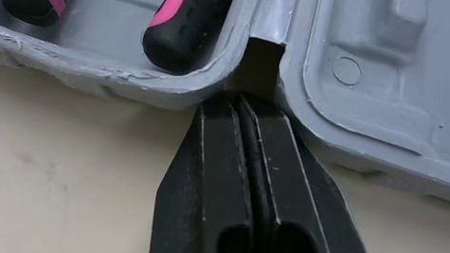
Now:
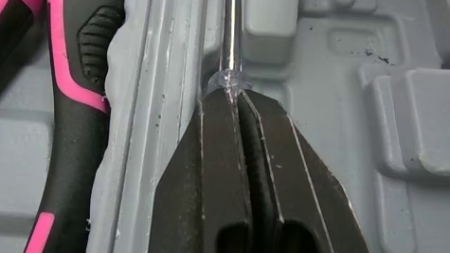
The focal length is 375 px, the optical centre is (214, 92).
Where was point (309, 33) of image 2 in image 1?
out of view
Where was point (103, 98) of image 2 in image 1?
out of view
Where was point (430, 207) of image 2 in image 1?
out of view
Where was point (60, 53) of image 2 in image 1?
out of view
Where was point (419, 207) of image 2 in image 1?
out of view
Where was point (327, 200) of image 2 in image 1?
on the gripper
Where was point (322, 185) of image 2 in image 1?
on the gripper
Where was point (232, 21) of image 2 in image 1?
out of view
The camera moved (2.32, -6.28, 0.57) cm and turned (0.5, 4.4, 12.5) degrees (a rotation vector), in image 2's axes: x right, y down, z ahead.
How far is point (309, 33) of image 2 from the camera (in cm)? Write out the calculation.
In image 1: out of view, so can't triangulate
Depth ≈ 13.0 cm
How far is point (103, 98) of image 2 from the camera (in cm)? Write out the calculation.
In image 1: out of view, so can't triangulate
Depth ≈ 10.1 cm
